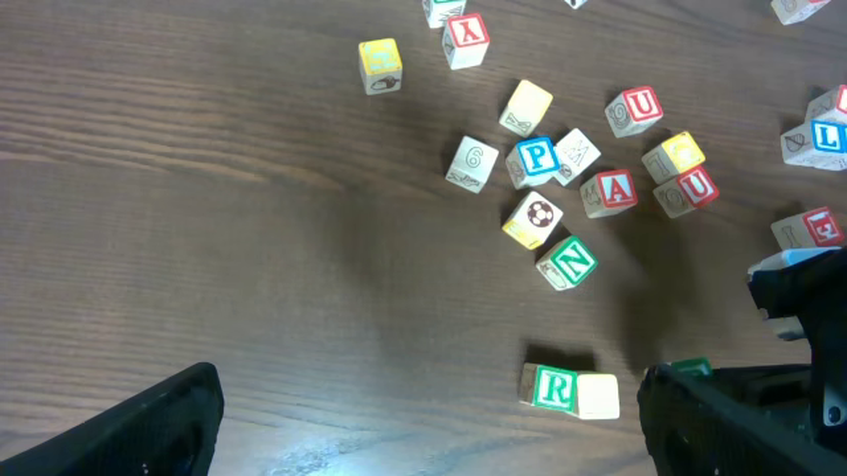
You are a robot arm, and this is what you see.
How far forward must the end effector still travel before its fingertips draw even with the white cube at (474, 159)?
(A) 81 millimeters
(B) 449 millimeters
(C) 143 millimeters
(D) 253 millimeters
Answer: (D)
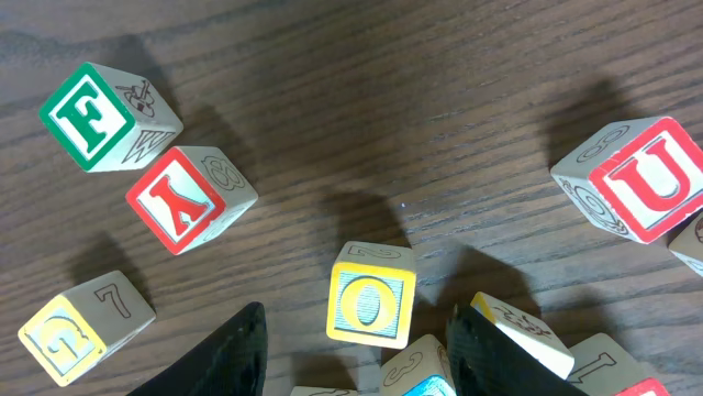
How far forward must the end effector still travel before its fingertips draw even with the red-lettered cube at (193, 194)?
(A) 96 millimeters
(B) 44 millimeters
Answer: (B)
